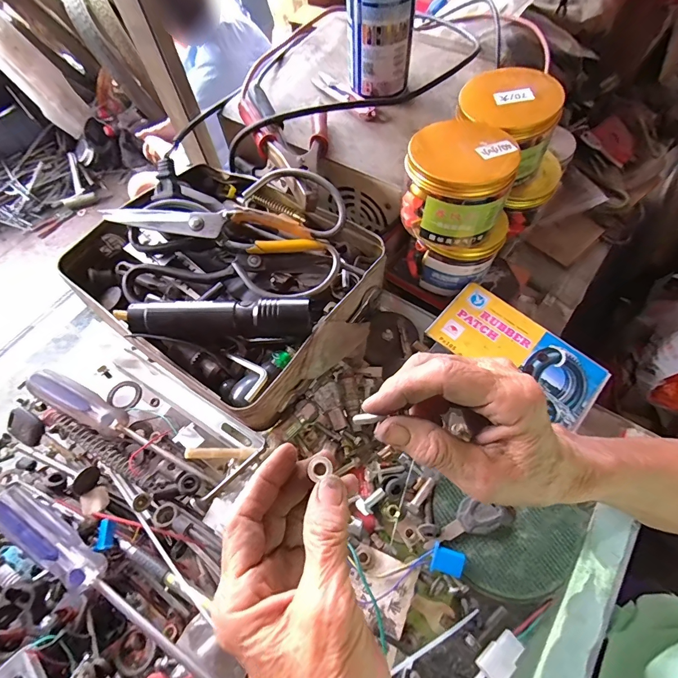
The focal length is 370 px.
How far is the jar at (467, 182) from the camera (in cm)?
30.5
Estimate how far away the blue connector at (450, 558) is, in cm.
26.6
